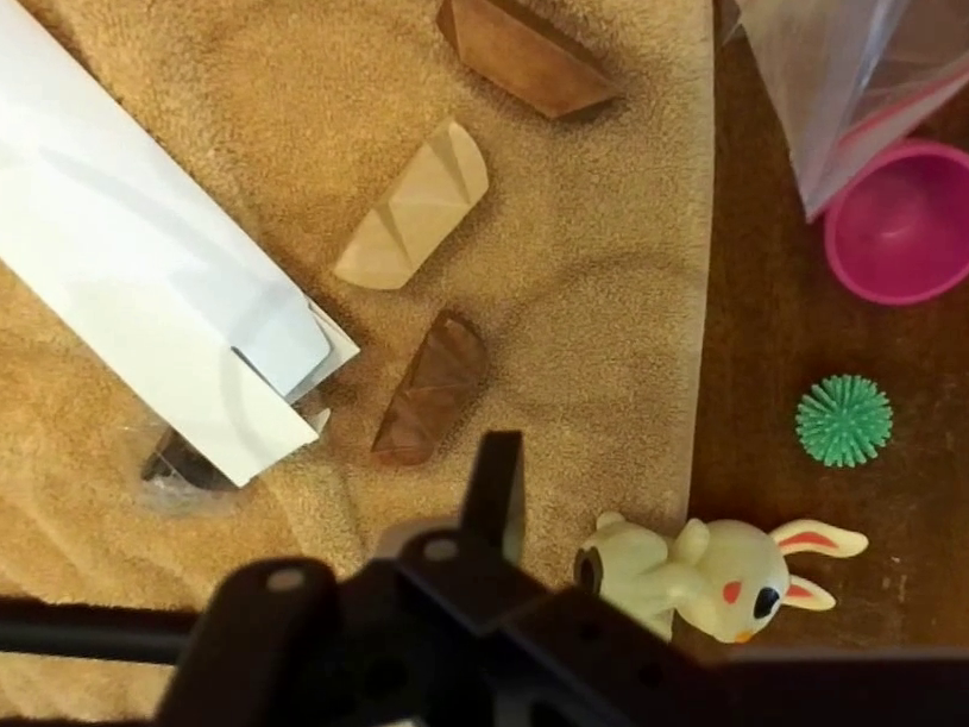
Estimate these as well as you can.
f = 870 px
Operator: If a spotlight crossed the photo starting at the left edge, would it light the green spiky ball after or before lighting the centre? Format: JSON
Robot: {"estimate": "after"}
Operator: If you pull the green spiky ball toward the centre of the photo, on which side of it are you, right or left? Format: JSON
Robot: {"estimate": "left"}
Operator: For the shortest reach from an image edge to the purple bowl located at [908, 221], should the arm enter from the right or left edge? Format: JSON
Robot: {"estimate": "right"}
